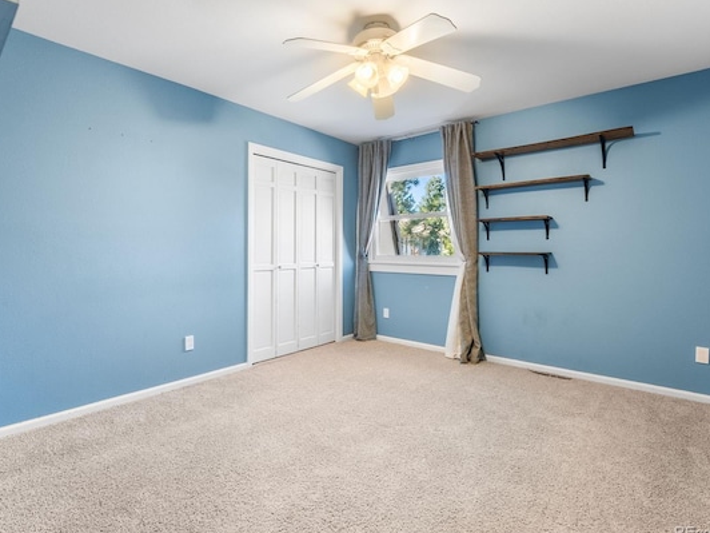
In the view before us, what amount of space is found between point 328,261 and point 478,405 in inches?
92.2

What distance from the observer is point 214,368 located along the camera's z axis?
3327mm

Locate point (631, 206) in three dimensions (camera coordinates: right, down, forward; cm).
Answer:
(220, -48, 323)

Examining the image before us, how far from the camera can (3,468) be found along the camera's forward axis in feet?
6.14

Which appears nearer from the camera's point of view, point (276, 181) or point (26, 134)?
point (26, 134)

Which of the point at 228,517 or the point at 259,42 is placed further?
the point at 259,42

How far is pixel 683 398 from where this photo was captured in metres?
3.02

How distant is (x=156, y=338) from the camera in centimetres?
291

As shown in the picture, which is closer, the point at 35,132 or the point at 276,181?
the point at 35,132

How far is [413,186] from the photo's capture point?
4.59m

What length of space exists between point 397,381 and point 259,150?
2432mm

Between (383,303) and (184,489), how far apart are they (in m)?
3.20

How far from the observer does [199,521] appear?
1563 millimetres

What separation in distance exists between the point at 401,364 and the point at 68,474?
267 cm

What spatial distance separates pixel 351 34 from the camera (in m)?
2.30

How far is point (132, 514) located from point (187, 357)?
1630 millimetres

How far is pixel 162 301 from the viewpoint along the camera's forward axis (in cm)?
294

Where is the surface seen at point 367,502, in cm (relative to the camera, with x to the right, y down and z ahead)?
(5, 102, 171)

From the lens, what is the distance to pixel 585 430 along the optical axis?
245 centimetres

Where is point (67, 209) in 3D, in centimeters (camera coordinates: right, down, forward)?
(-186, -37, 242)

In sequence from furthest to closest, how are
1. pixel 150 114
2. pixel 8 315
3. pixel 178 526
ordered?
1. pixel 150 114
2. pixel 8 315
3. pixel 178 526

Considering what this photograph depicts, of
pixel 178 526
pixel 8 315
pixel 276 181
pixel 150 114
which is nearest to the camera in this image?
pixel 178 526

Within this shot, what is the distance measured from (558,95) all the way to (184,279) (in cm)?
348
